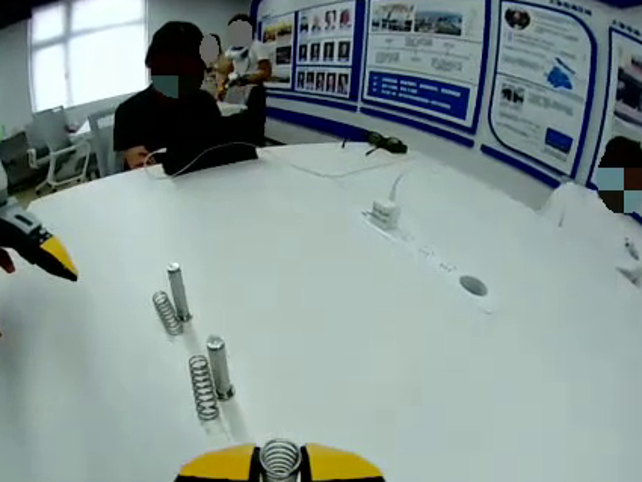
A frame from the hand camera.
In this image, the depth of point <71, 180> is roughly 158.4 centimeters.
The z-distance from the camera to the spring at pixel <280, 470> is 9.6 centimeters.
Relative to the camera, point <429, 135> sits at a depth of 230.6 centimeters.
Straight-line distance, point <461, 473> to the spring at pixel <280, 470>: 15.3 centimeters.
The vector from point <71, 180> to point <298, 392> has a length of 215.7 centimeters.
